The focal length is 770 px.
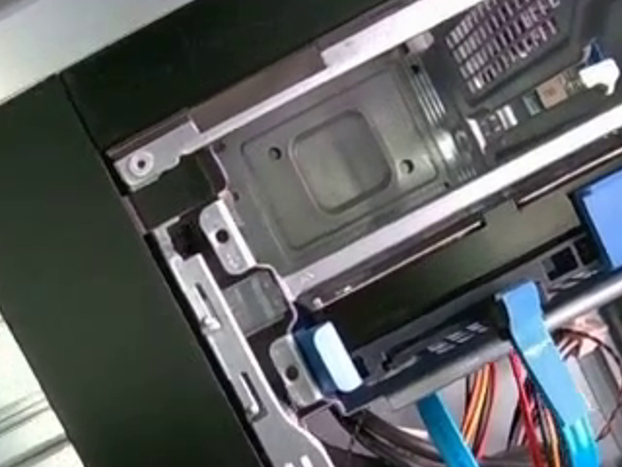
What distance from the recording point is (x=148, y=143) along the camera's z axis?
168 mm

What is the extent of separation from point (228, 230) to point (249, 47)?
4.1cm

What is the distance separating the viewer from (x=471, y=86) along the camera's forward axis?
32.4cm

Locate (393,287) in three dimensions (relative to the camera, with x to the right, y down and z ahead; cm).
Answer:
(1.9, 1.3, 18.7)

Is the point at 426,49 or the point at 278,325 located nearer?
the point at 278,325

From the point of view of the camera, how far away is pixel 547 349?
0.591 feet

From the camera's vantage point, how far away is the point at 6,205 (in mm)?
160

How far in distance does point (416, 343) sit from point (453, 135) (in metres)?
0.17

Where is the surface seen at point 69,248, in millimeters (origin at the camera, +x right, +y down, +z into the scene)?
(-52, 3, 161)

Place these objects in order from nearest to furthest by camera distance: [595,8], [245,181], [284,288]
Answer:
1. [284,288]
2. [595,8]
3. [245,181]

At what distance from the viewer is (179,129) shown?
0.557ft

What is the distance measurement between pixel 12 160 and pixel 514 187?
11.5 centimetres

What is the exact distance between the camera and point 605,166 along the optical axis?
7.57 inches

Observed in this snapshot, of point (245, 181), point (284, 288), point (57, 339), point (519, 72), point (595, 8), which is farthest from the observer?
point (245, 181)

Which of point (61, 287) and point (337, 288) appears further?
point (337, 288)

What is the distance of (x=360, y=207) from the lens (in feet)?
1.11

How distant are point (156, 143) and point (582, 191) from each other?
0.10 meters

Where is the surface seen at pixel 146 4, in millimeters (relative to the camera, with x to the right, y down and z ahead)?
(-72, -98, 340)

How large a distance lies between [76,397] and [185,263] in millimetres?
38

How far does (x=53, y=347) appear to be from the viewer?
0.16 m

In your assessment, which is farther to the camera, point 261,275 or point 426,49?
point 426,49

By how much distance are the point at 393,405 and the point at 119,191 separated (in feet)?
0.28

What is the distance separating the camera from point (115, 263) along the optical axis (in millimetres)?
162
